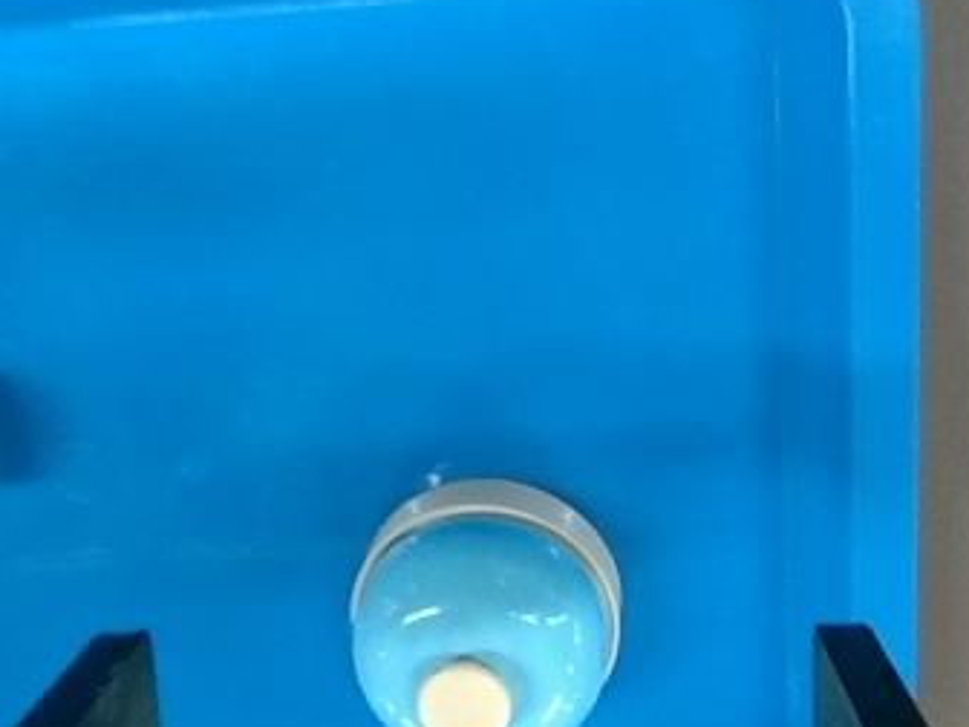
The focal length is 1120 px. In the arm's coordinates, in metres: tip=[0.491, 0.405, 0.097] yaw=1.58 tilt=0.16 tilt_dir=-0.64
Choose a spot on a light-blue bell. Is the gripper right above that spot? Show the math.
Light-blue bell: pixel (483, 630)
Spot straight below the gripper: (546, 395)
Gap right in the picture: about -0.011 m
Gap up in the picture: about -0.042 m
Picture right, in the arm's axes = (cos(yaw), sin(yaw)) = (cos(1.58), sin(1.58)) = (-0.009, 1.000)
Picture up, in the arm's axes = (-sin(yaw), cos(yaw)) = (-1.000, -0.009)
Move = gap right * picture right + gap up * picture up = -0.011 * (-0.009, 1.000) + (-0.042) * (-1.000, -0.009) = (0.042, -0.011) m
Target = tip + move = (0.491, 0.405) + (0.042, -0.011) = (0.533, 0.394) m
Distance to move = sqrt(0.042^2 + (-0.011)^2) = 0.043 m
Lined up (within 0.02 m)? 0.043 >= 0.02, so no
